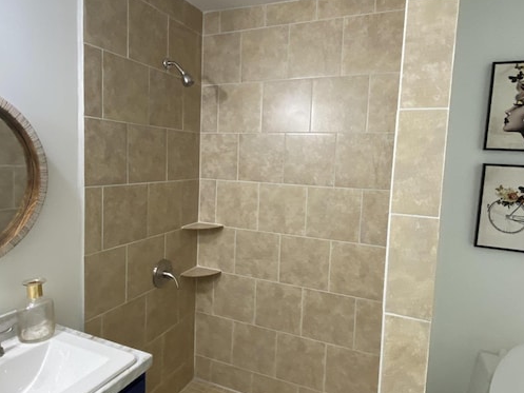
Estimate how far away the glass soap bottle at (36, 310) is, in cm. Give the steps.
Endpoints: (36, 278), (36, 342)
True size ~ 22.6 cm
Size in the image = 342 - 278 = 64 px
Focal length ~ 360 px
Distance = focal length * true size / size in the image = 360 * 22.6 / 64 = 127.1 cm
